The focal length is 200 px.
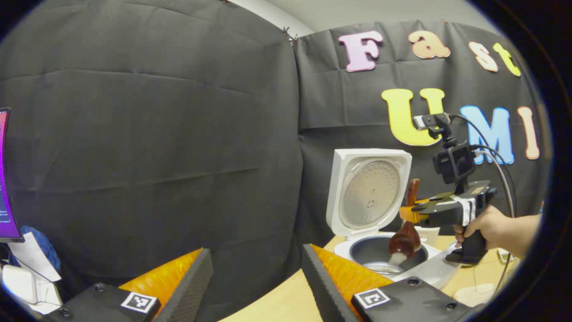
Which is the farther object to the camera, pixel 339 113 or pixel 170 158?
pixel 339 113

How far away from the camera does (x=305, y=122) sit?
1243 millimetres

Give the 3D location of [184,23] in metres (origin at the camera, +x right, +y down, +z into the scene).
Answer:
(-0.429, -0.743, 0.620)

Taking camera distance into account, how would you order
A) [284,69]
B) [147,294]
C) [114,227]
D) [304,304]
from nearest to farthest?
1. [147,294]
2. [304,304]
3. [114,227]
4. [284,69]

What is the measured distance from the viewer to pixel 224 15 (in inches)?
31.98

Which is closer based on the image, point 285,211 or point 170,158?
point 170,158

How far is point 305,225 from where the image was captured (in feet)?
3.801

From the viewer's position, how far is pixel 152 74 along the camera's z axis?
0.541m

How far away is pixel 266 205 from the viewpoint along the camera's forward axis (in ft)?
3.288

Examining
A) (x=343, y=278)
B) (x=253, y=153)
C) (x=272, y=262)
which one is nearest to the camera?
(x=343, y=278)

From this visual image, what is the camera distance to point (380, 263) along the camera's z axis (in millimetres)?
489

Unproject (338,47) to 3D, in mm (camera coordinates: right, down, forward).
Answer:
(405, -880, 1138)

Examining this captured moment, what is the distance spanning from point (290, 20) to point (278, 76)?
204.3 centimetres

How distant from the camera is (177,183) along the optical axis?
25.45 inches

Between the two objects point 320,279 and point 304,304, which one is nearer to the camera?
point 320,279

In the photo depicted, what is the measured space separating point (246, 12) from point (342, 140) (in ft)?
3.759

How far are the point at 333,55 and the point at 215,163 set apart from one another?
3.659 ft

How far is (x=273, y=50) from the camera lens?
3.715ft

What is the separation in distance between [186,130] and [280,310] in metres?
0.741

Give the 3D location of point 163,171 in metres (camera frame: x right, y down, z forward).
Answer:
(-0.429, 0.044, 0.603)

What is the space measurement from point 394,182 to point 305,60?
120.2 centimetres

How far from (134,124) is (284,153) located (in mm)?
787

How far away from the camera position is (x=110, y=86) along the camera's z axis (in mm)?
422
